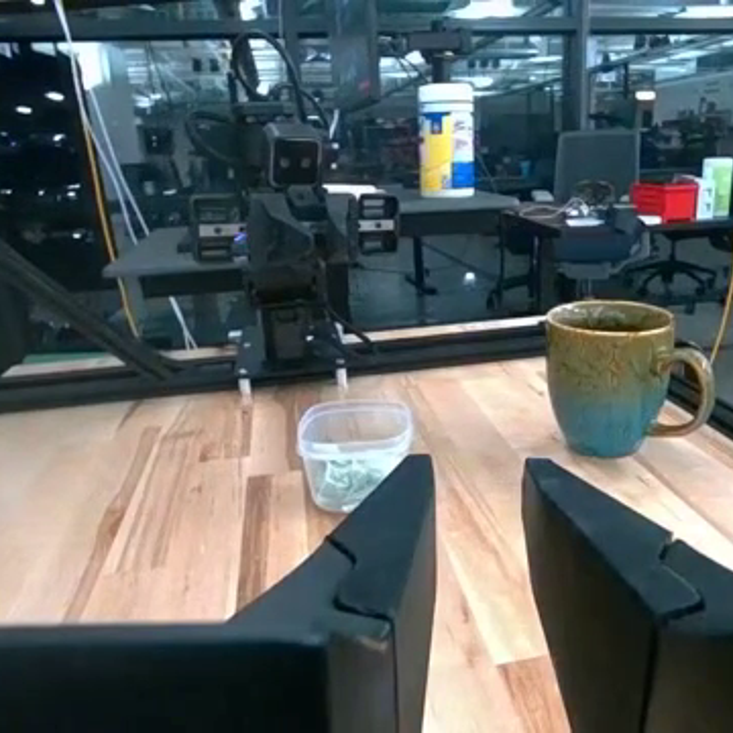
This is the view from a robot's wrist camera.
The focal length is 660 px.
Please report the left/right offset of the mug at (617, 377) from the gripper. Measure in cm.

13.5 cm to the right

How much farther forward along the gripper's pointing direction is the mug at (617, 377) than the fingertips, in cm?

36.8 cm

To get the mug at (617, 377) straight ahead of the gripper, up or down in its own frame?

down

